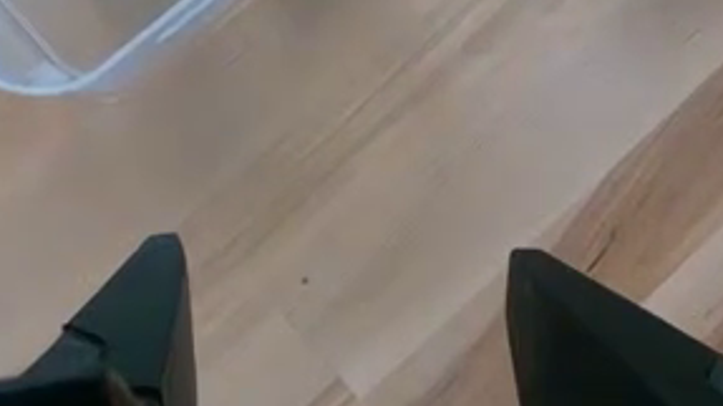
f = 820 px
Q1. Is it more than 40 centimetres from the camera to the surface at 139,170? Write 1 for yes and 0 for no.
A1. 0

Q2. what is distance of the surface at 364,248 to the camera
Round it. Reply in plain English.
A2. Relative to the camera, the surface at 364,248 sits at a depth of 29 centimetres.

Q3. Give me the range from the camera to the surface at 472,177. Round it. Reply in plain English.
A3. The surface at 472,177 has a depth from the camera of 30 centimetres.

